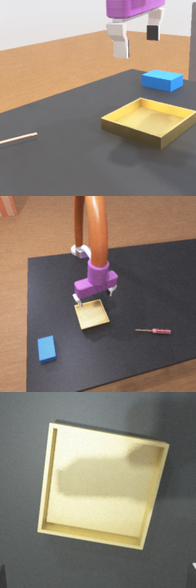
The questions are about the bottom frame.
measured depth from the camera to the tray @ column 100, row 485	25 cm.
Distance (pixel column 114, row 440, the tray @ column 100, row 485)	5 cm.
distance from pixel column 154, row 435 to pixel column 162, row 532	11 cm.
